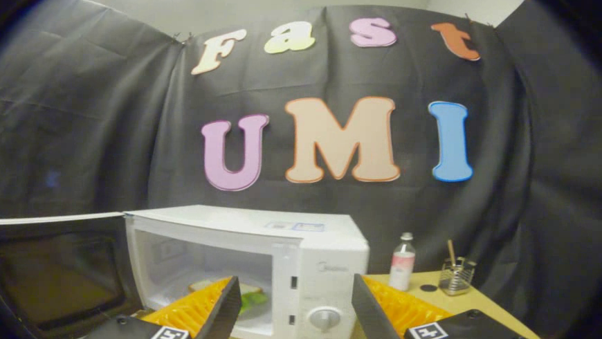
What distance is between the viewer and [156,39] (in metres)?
0.822

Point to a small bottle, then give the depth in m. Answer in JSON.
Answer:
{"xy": [402, 263], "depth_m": 0.476}

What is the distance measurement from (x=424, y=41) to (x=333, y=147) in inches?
26.67

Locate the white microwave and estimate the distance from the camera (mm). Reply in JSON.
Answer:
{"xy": [322, 265], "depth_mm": 221}

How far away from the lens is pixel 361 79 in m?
0.703

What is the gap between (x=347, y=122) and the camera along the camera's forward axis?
689mm

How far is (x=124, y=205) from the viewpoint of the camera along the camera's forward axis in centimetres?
74.0

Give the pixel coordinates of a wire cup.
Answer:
(456, 276)

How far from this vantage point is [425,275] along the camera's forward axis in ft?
1.860

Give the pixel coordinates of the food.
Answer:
(250,297)

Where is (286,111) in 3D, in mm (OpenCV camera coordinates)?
(-48, -225, 739)

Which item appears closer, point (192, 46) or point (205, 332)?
point (205, 332)

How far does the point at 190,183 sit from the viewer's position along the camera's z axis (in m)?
0.796

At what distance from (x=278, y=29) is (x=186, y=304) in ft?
3.594

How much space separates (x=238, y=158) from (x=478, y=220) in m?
0.880

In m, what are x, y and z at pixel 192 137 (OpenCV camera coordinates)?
(-0.444, -0.157, 0.829)

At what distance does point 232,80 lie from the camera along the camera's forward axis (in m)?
0.828

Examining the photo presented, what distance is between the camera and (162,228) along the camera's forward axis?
0.932ft

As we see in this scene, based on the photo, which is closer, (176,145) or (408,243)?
(408,243)

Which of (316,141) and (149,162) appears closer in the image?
(316,141)

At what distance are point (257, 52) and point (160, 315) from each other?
1.006 meters
